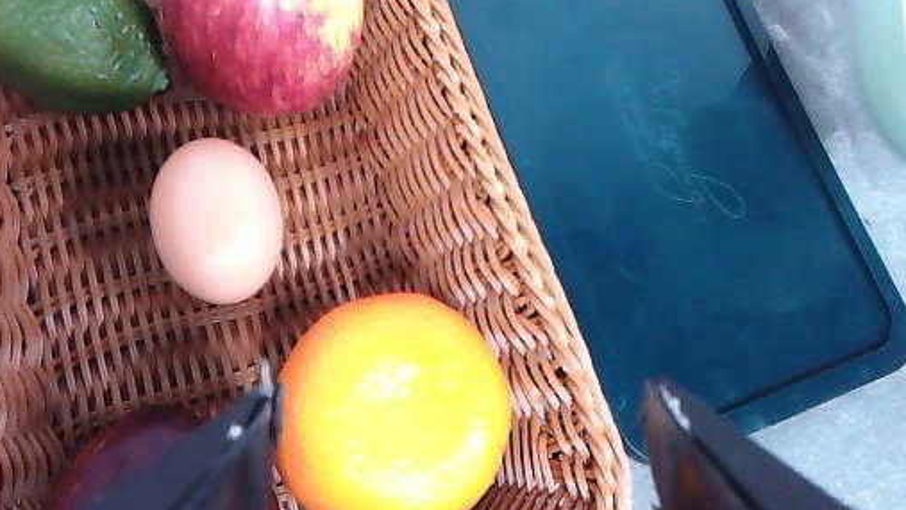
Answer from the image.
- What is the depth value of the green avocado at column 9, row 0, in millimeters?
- Approximately 263 mm
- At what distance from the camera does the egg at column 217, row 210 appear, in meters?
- Approximately 0.27 m
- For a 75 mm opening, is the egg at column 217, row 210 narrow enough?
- Yes
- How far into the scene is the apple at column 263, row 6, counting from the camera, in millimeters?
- Approximately 269 mm
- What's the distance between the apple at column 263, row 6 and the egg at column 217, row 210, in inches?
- Approximately 3 in
